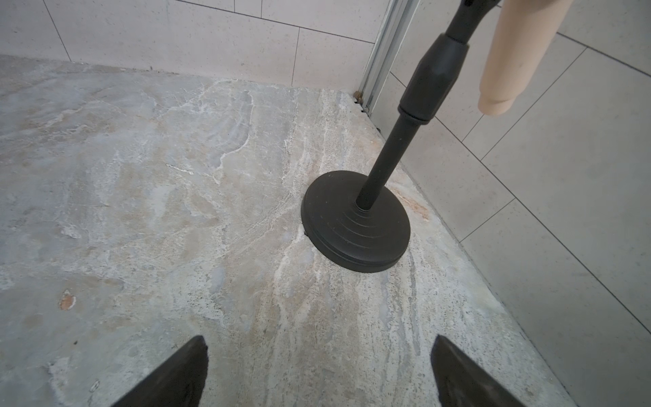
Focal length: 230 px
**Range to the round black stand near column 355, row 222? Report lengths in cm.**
23cm

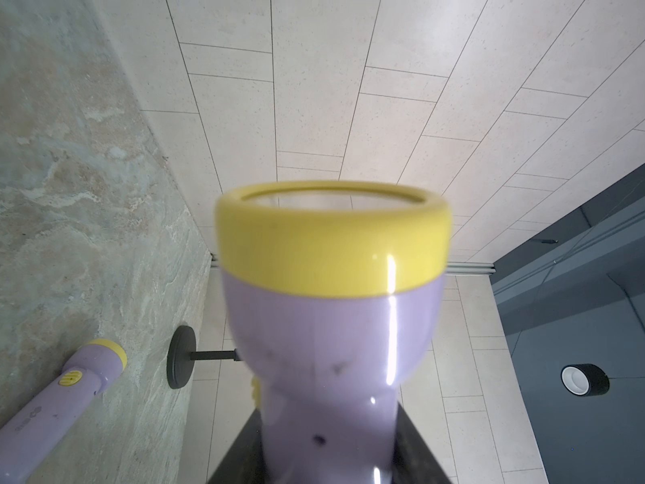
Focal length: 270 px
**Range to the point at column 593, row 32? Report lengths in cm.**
36cm

